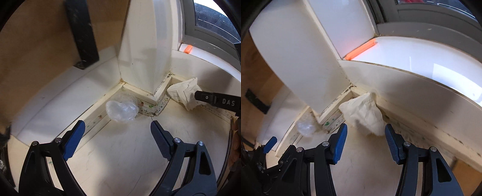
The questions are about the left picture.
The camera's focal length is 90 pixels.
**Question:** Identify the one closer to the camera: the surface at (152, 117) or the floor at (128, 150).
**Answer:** floor at (128, 150)

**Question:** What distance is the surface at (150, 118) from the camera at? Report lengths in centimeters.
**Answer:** 29.2

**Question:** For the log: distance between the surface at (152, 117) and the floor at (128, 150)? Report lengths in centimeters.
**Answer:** 13.6

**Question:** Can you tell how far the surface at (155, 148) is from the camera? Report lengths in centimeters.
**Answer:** 22.4

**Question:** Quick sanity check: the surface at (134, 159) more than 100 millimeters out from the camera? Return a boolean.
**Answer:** true

